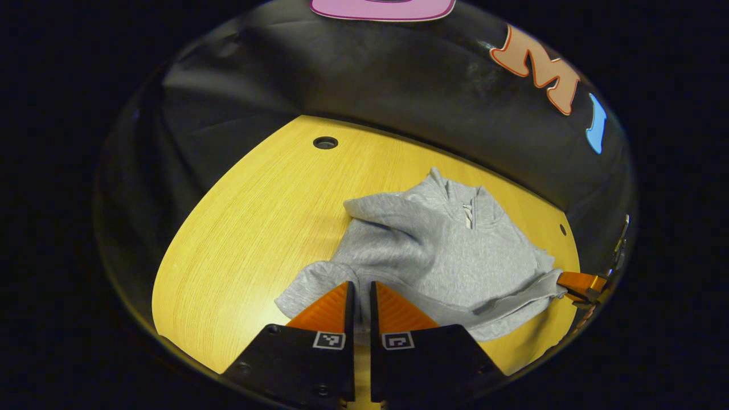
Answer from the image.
The grey sweatshirt located at (444, 250) — depth?
=> 232 millimetres
The yellow wooden table located at (250, 216) — depth?
=> 241 millimetres
The surface at (220, 288) — depth?
=> 161 millimetres
The surface at (357, 233) — depth?
=> 191 millimetres
The surface at (316, 151) — depth?
=> 364 millimetres
